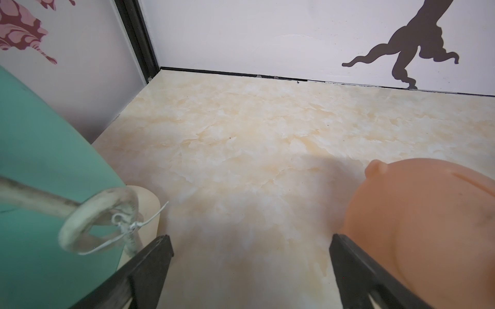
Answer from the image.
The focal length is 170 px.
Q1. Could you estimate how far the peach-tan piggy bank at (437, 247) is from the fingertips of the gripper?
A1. 9.9 centimeters.

